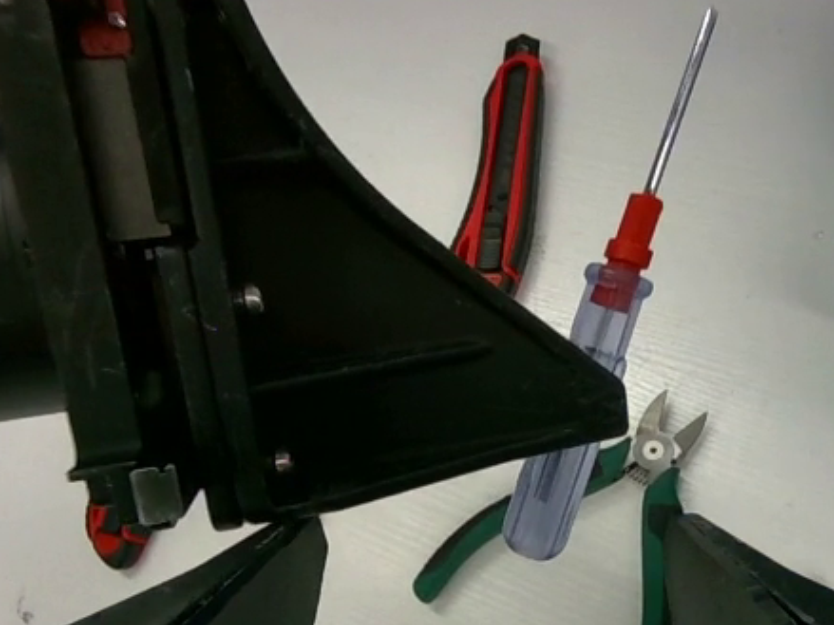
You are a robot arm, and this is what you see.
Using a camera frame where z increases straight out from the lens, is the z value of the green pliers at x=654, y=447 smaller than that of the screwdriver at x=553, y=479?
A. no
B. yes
A
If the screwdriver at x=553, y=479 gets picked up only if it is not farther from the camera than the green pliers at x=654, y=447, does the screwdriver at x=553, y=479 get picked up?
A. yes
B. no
A
